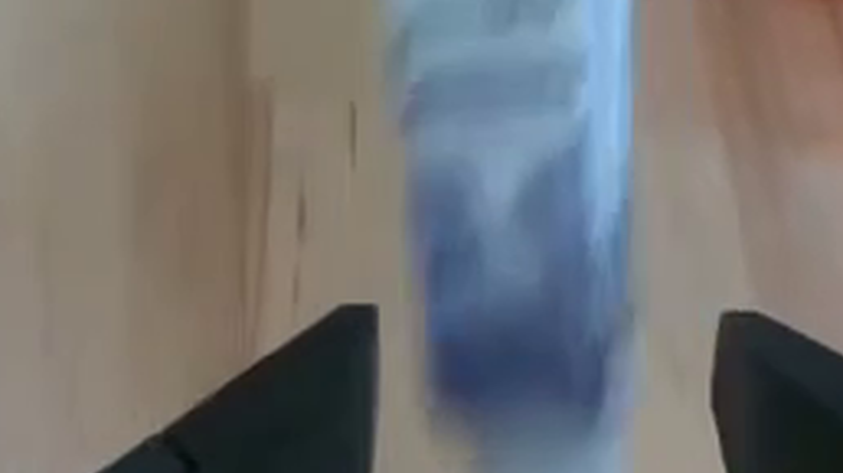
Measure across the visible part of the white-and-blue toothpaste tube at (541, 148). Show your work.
Physical size ≈ 2.3 cm
Endpoints: (408, 149), (630, 148)
Size in pixels = √((630 - 408)² + (149 - 148)²) = 222 px
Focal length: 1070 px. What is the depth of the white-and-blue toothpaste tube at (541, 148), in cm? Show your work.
Distance = focal length × physical size / size in pixels = 1070 × 2.3 / 222 = 11.1 cm
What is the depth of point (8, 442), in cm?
15.4
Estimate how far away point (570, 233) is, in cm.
10.5
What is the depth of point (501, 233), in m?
0.107
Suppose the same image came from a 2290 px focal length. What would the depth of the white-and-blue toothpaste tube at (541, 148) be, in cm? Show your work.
Distance = focal length × physical size / size in pixels = 2290 × 2.3 / 222 = 23.7 cm
